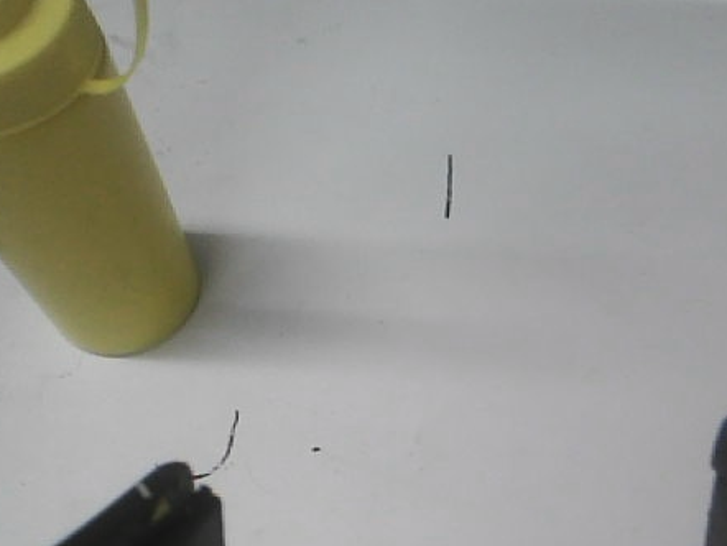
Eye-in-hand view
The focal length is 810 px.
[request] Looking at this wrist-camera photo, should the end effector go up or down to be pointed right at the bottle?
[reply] up
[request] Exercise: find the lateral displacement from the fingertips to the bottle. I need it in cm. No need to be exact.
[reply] 12 centimetres to the left
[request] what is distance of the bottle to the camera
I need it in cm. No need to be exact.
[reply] ~23 centimetres
